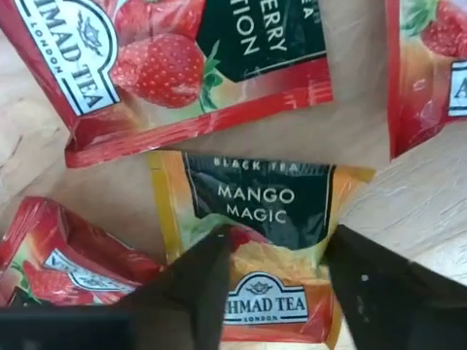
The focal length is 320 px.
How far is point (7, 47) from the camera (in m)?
0.077
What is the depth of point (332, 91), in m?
0.077
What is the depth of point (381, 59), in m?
0.075
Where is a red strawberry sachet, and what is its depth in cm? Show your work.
Location: (161, 71)
Opposite edges: (40, 83), (330, 83)
Size in pixels = 330 - 40 = 290 px
True size ~ 7.2 cm
Depth = focal length * true size / size in pixels = 320 * 7.2 / 290 = 7.9 cm
